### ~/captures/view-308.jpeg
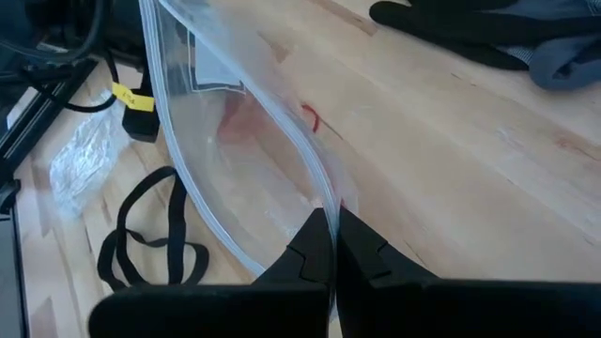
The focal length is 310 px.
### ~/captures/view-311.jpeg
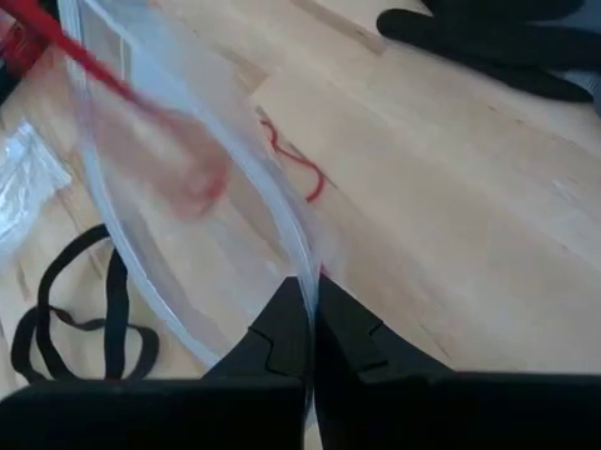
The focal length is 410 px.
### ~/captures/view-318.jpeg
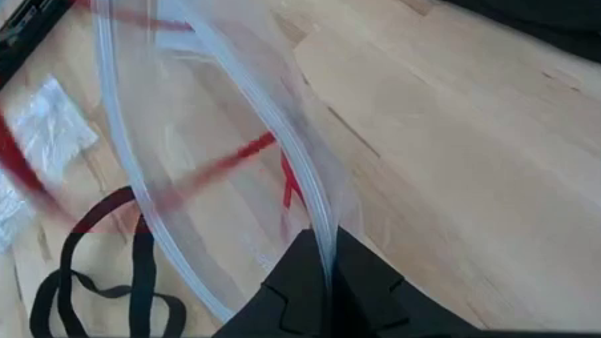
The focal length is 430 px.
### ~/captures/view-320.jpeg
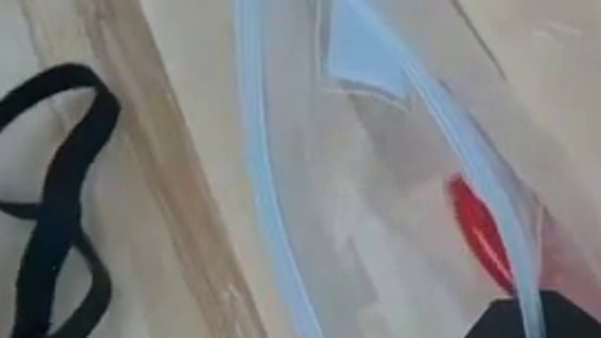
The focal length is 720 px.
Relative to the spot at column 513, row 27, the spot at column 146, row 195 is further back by 49 mm.
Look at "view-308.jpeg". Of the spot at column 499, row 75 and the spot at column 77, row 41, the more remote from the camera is the spot at column 77, row 41.
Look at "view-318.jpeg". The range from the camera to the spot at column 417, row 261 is 228 mm.
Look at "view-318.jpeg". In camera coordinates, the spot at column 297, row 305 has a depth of 65 mm.
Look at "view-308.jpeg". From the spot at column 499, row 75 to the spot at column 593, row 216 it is 103 mm.
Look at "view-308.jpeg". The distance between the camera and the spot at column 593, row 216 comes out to 165 mm.
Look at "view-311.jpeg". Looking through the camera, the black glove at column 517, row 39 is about 226 mm away.
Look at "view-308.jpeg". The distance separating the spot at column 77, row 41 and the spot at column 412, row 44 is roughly 272 mm.
